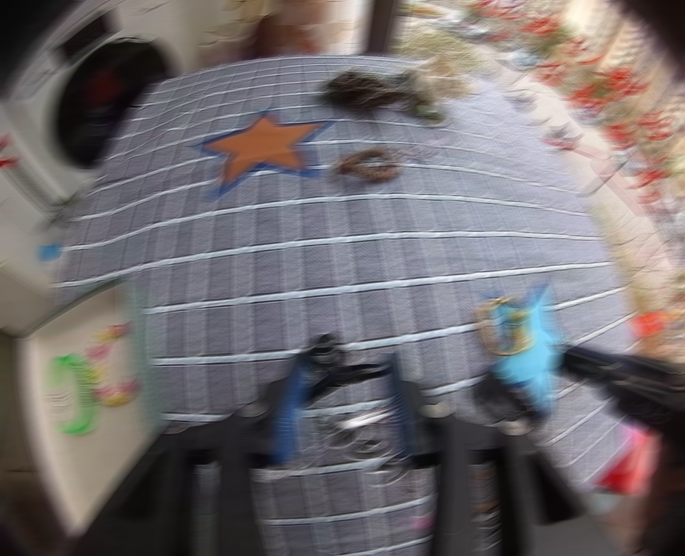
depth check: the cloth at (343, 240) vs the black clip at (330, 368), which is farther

cloth

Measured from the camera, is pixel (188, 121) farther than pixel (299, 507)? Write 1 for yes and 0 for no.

1

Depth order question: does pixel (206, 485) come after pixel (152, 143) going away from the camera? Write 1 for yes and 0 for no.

0

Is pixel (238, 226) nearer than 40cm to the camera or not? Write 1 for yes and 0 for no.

1

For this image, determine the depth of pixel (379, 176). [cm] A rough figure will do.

23

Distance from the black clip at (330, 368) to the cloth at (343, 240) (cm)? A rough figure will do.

13

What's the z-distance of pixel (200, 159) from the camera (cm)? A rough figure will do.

24

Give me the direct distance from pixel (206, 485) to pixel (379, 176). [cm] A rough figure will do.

30

